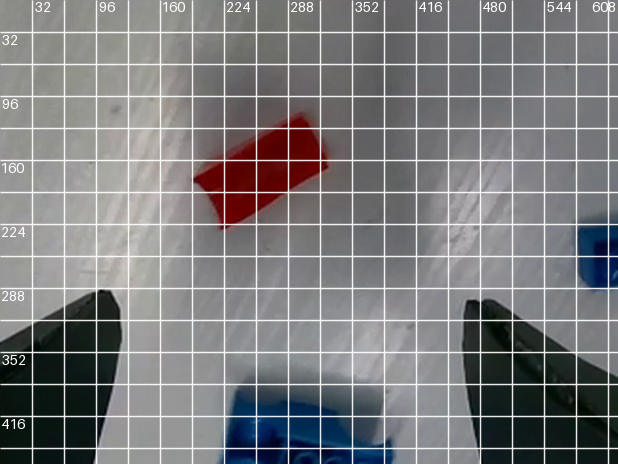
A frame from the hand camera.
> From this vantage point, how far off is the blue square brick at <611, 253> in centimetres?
From where the picture was taken, the blue square brick at <611, 253> is about 20.2 centimeters away.
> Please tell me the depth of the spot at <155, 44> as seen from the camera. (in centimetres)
The spot at <155, 44> lies at roughly 19.7 centimeters from the camera.
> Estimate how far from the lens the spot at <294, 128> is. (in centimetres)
The spot at <294, 128> has a depth from the camera of 19.7 centimeters.
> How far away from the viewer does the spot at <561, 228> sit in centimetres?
The spot at <561, 228> lies at roughly 20.9 centimeters from the camera.
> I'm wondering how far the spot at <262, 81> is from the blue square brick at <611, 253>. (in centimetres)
The distance from the blue square brick at <611, 253> to the spot at <262, 81> is 10.6 centimeters.
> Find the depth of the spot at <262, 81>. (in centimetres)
Along the camera's viewing axis, the spot at <262, 81> is 19.9 centimeters out.
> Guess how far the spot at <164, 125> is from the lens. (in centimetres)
The range from the camera to the spot at <164, 125> is 20.3 centimeters.
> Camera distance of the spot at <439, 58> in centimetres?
The camera is separated from the spot at <439, 58> by 19.6 centimeters.
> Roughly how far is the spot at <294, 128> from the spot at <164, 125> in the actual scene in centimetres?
Measured point to point, the spot at <294, 128> and the spot at <164, 125> are 3.6 centimeters apart.
